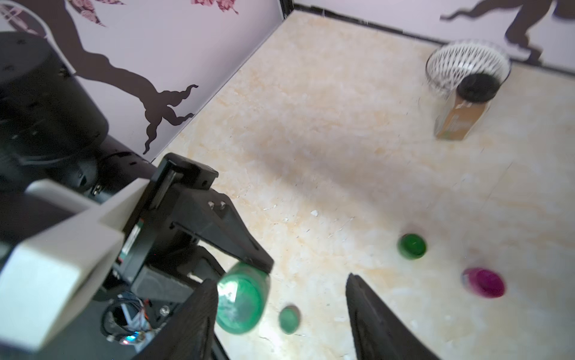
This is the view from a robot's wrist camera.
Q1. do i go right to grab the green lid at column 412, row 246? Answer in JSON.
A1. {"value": true}

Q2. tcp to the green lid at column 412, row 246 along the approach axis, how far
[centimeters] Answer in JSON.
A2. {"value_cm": 15.5}

